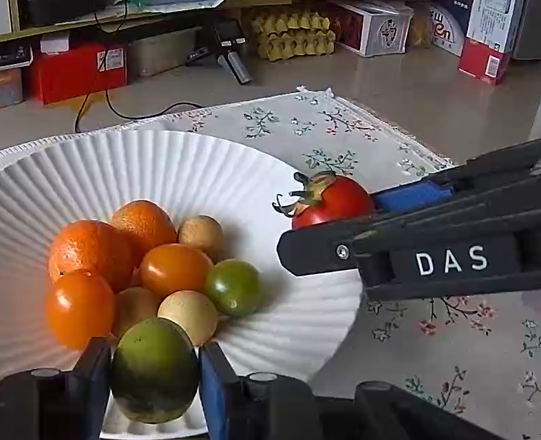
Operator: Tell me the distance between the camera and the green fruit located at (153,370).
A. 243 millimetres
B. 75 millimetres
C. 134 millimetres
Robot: C
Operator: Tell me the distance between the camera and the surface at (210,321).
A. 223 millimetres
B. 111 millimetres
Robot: A
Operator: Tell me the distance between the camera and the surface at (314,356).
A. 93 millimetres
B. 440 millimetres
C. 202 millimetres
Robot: C
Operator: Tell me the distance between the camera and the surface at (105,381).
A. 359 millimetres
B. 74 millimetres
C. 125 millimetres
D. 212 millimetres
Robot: C
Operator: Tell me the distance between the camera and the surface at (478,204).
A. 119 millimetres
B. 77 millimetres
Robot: A
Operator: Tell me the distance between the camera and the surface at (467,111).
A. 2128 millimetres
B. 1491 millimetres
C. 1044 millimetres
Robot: B
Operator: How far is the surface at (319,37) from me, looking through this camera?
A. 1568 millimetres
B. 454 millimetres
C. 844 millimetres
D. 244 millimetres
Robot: A
